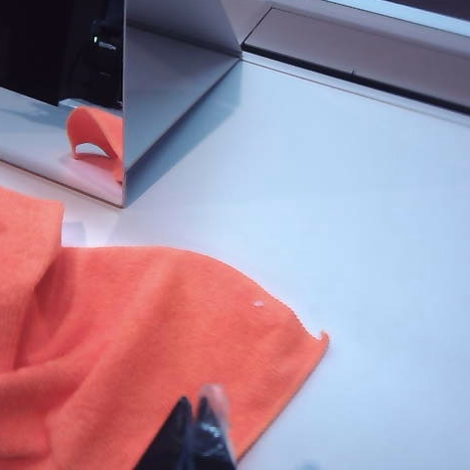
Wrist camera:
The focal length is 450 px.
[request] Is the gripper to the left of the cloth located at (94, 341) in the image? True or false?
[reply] False
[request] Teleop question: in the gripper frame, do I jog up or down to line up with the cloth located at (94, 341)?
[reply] Down
